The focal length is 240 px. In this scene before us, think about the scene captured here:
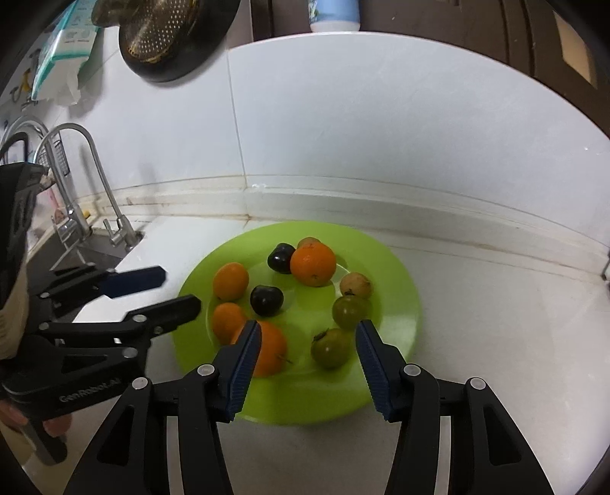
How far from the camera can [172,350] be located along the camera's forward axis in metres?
0.177

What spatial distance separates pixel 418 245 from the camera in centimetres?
26.9

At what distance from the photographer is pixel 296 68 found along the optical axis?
0.194 meters

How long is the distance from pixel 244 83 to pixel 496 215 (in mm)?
359

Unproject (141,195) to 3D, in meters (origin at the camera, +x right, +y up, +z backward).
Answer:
(-0.332, 0.133, -0.368)

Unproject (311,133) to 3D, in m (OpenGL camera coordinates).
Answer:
(0.004, 0.150, -0.246)

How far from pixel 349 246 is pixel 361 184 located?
0.085m

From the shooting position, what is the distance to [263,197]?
12.09 inches

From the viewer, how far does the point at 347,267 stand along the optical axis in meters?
0.235

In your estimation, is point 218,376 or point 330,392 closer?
point 218,376

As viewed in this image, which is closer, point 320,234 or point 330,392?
point 330,392

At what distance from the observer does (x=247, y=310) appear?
0.205 m

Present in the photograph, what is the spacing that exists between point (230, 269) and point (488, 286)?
10.85 inches

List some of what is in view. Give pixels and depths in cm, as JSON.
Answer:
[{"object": "white tiled wall", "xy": [381, 114], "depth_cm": 21.0}, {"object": "green plate", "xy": [397, 305], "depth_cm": 18.5}, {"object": "faucet", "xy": [127, 232], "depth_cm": 31.7}]

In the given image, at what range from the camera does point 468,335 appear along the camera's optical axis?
17.1 centimetres

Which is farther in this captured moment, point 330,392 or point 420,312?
point 420,312

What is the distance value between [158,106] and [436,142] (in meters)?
0.390

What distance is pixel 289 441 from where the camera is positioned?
0.123m
